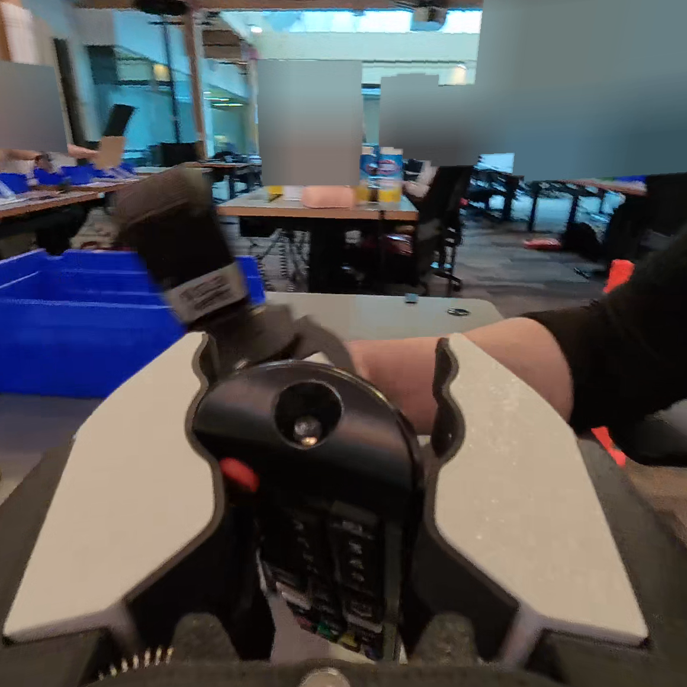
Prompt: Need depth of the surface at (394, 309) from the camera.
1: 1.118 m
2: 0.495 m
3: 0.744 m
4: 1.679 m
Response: 3

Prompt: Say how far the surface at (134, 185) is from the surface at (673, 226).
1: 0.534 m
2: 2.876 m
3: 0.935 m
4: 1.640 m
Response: 2

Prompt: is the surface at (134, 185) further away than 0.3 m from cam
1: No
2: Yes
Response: 1

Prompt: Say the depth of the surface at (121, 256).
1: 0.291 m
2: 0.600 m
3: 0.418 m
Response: 2

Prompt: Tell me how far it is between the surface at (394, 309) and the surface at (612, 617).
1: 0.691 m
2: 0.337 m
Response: 1

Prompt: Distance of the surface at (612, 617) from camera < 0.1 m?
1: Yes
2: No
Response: 1

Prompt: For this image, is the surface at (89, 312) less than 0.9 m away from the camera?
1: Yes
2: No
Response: 1

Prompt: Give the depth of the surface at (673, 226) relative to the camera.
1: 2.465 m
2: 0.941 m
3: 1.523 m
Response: 1

